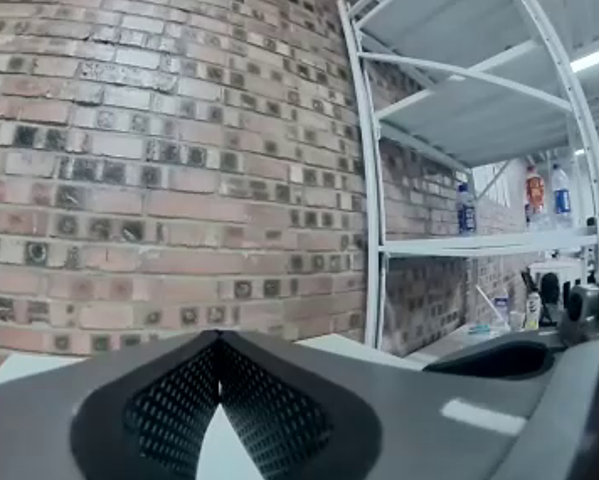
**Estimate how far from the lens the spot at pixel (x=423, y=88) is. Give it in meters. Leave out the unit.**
1.316

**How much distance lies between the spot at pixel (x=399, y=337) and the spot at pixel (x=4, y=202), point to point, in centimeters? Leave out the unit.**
126.9

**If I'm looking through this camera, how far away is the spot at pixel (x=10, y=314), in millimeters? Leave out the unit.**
278

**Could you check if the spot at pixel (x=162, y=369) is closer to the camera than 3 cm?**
No.

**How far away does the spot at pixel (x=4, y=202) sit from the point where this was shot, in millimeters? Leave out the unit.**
268

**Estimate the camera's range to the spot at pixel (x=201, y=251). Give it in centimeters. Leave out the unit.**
52.6

